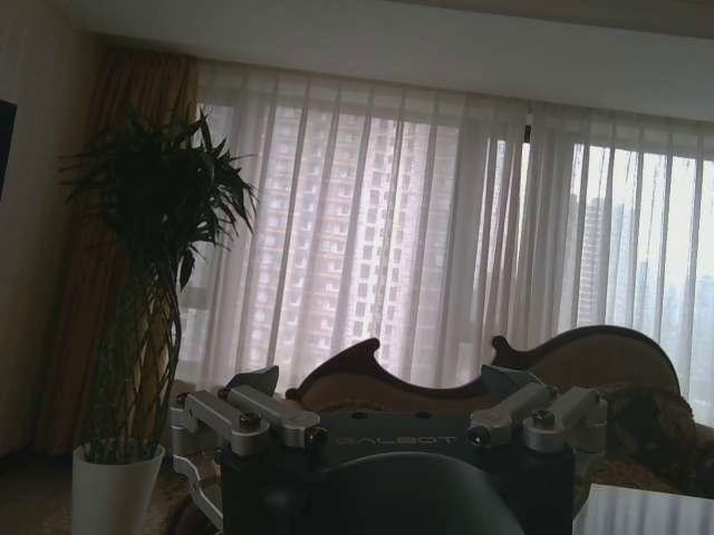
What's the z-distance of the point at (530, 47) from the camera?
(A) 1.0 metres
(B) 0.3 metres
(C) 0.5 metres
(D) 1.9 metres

D

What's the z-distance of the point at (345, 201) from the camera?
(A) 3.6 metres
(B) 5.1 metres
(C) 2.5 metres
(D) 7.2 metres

C

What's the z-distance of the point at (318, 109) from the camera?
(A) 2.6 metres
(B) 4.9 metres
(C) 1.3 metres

A

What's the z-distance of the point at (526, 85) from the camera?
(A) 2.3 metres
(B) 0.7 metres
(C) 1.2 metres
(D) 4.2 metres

A

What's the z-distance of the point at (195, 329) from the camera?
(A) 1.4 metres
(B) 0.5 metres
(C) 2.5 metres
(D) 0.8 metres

C

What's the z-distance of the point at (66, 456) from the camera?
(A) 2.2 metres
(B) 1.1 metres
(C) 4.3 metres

A

